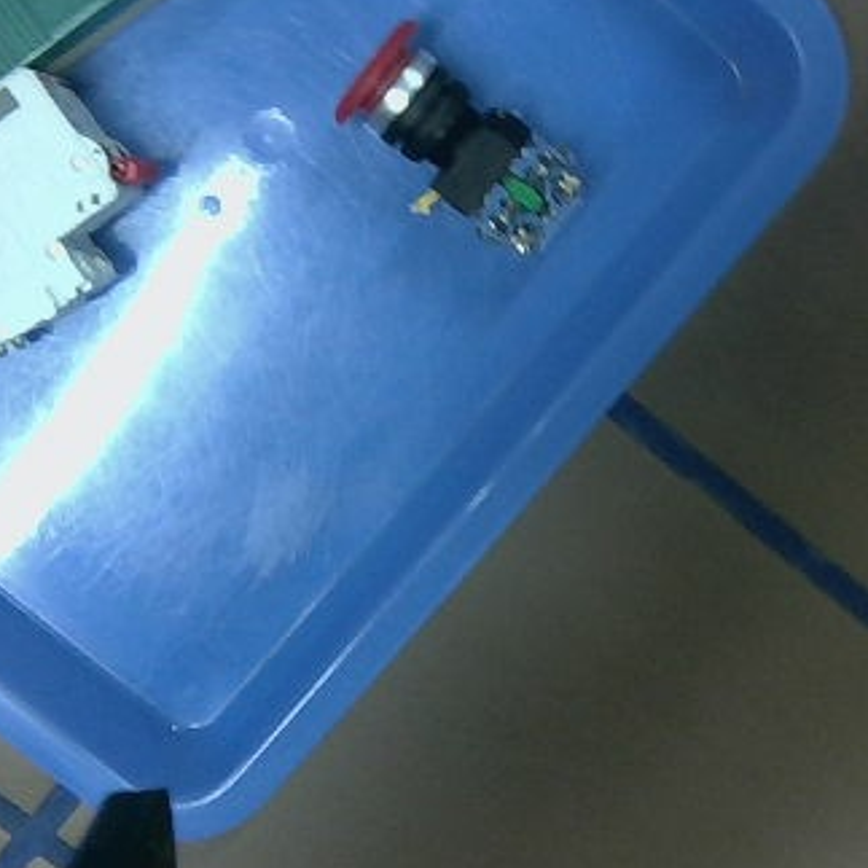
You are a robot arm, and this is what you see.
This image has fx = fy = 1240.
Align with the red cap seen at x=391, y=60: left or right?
left
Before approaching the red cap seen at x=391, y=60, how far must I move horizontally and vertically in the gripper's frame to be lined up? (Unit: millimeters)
left: 29 / up: 123
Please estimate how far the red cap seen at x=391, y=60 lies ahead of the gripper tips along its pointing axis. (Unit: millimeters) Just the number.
212
